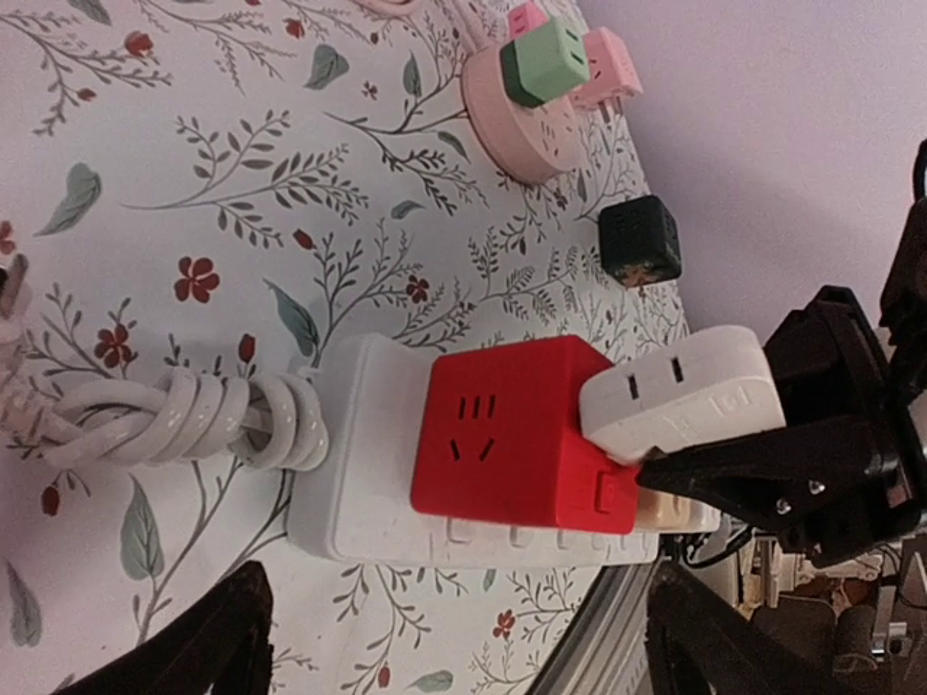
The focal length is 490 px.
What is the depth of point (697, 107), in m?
0.532
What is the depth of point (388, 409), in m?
0.163
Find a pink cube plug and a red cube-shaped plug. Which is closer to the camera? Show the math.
Pink cube plug: at (613, 71), depth ≈ 36.4 cm
Red cube-shaped plug: at (507, 456), depth ≈ 14.3 cm
Depths: 14.3 < 36.4
Answer: red cube-shaped plug
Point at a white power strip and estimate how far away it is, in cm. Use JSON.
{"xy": [352, 514], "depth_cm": 14.5}
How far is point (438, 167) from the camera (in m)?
0.250
